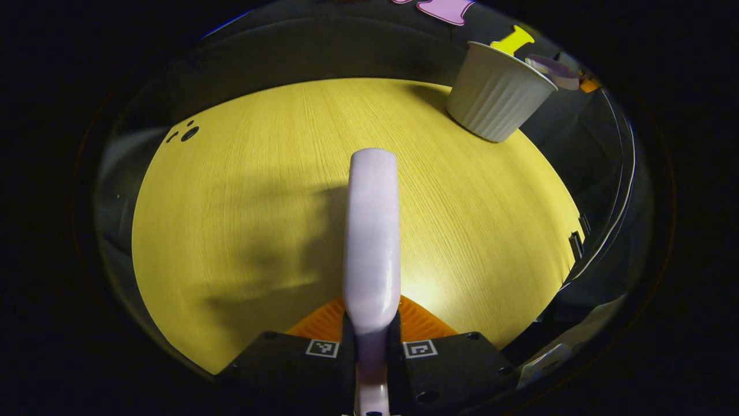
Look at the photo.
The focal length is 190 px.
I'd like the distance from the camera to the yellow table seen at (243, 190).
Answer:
18.5 centimetres
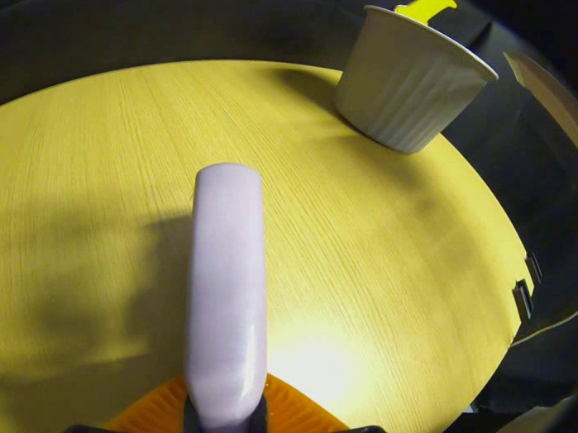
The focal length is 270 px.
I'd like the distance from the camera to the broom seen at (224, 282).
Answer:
10.6 centimetres
